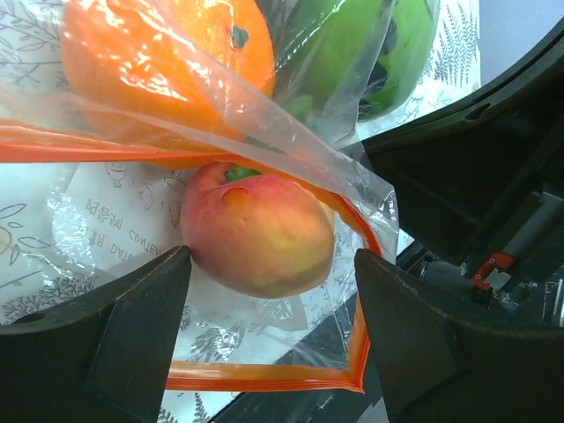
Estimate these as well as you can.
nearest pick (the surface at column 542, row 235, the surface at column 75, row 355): The surface at column 75, row 355.
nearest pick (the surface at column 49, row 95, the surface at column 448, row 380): The surface at column 448, row 380.
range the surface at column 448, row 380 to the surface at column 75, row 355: 2.9 inches.
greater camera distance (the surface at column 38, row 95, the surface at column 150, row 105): The surface at column 38, row 95.
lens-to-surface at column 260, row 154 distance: 4.7 inches.
